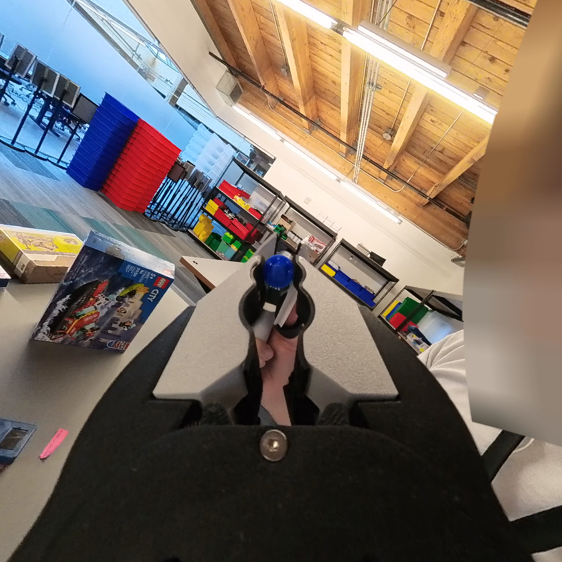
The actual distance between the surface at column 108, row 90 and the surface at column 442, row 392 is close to 5.31 meters.
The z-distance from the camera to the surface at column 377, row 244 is 4.67 meters.
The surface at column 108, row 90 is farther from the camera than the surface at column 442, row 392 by 3.53 meters.
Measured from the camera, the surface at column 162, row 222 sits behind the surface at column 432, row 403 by 4.41 meters.
